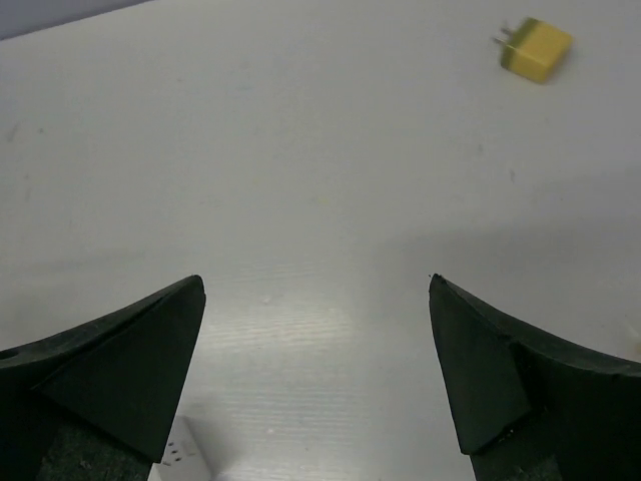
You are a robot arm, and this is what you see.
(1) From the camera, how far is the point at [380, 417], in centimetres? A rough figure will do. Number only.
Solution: 30
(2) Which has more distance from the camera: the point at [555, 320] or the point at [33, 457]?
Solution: point at [555, 320]
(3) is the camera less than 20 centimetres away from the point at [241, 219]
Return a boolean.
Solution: False
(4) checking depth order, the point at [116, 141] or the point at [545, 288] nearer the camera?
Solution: point at [545, 288]
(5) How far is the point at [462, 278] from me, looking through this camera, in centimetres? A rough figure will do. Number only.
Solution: 32
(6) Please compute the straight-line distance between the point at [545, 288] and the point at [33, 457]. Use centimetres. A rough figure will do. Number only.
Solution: 33
